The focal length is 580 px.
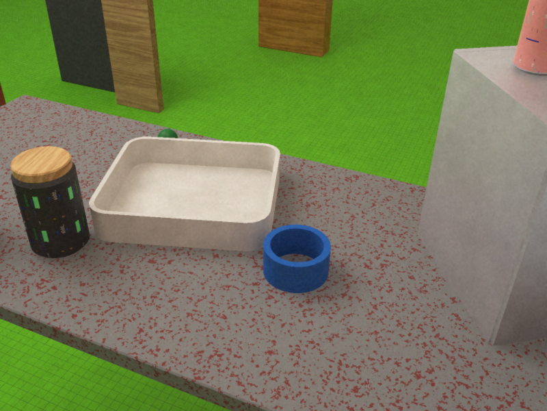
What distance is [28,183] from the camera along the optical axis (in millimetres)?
781

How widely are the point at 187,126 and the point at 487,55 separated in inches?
81.35

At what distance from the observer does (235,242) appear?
867 mm

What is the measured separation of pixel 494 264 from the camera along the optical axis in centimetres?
70.1

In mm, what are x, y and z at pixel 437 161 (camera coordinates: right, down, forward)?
(234, -63, 824)

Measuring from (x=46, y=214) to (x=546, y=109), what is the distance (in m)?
0.64

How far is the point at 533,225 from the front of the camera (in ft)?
2.04

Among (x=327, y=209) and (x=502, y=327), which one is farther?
(x=327, y=209)

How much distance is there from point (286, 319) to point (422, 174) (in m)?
1.73

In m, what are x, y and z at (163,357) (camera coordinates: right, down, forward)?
(-0.135, 0.186, 0.706)

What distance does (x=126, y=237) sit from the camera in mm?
881

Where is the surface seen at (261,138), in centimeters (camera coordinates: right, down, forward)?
(-5.4, -29.9, 259.5)

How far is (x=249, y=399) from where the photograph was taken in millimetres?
659

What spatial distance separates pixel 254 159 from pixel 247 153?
0.058 feet

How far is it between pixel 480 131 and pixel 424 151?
1.87m

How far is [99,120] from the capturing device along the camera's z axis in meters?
1.23

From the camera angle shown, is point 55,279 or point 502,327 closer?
point 502,327

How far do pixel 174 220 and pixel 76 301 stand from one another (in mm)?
177

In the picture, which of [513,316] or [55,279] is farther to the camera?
[55,279]

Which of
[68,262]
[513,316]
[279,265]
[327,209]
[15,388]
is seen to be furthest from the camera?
[15,388]

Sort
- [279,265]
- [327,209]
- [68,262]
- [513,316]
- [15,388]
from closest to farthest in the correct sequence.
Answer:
[513,316] < [279,265] < [68,262] < [327,209] < [15,388]

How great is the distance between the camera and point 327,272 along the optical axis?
2.698 ft

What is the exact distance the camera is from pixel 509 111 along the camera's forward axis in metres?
0.64
